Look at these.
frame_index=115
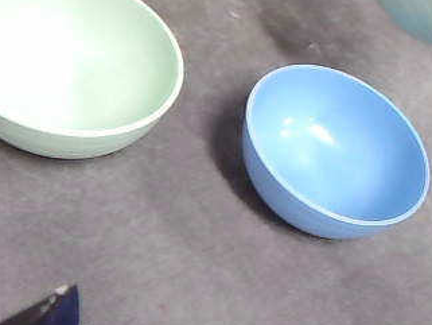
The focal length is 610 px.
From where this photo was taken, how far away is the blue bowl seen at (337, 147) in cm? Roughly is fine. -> approx. 46cm
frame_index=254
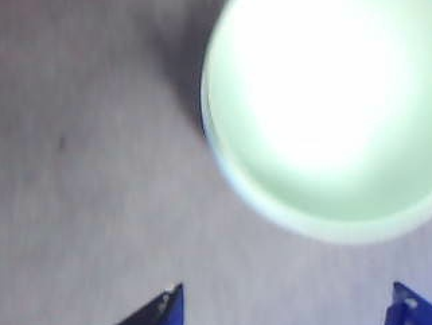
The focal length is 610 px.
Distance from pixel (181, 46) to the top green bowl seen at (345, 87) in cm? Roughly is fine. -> approx. 10cm
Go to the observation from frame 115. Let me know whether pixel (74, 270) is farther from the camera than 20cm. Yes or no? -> yes
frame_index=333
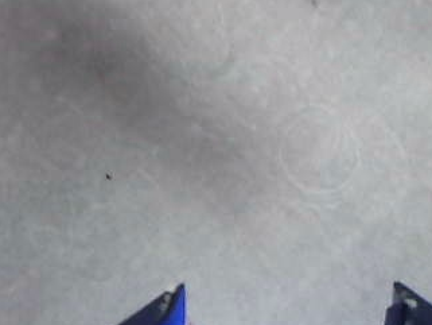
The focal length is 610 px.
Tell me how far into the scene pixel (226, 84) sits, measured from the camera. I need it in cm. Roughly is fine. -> approx. 44cm
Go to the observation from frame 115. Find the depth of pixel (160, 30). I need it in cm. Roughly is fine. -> approx. 42cm
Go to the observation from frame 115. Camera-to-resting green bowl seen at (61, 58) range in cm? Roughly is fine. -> approx. 43cm
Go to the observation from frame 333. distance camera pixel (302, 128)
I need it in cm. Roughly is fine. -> approx. 43cm
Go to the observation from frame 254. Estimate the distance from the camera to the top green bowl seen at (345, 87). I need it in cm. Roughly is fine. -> approx. 37cm
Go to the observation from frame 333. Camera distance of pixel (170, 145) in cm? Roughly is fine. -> approx. 42cm
